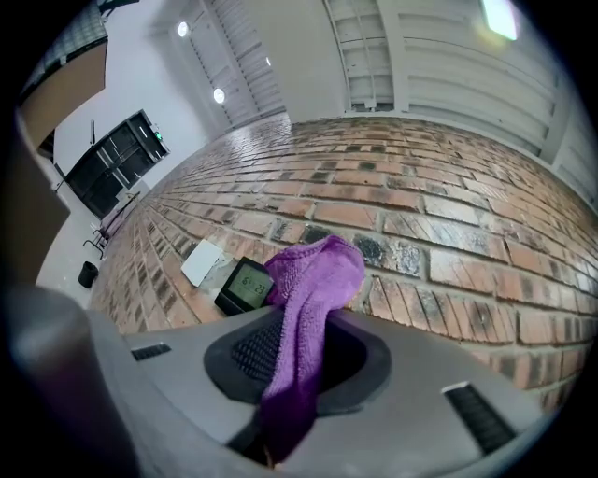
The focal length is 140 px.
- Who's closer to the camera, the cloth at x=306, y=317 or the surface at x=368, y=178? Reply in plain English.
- The cloth at x=306, y=317 is closer to the camera.
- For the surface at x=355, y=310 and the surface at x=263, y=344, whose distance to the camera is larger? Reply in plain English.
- The surface at x=355, y=310 is the more distant one.
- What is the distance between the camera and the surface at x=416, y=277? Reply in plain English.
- 5.5 in from the camera.
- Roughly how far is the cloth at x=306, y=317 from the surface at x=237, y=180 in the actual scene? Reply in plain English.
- Just about 20.8 in.
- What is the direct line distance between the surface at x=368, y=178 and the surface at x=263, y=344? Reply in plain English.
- Somewhere around 12.9 in.
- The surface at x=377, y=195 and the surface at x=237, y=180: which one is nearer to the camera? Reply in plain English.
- Going with the surface at x=377, y=195.
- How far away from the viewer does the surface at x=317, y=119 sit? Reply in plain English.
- The depth is 32.4 in.
